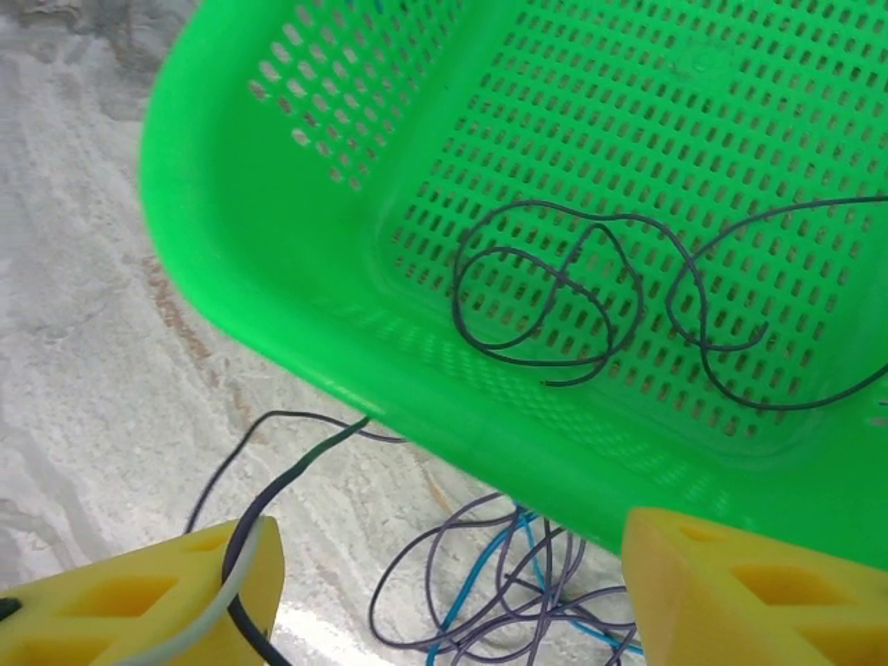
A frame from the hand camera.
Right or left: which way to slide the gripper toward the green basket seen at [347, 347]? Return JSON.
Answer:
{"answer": "left"}
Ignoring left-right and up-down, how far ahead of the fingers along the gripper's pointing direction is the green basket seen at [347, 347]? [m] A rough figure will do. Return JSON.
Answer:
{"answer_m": 0.05}
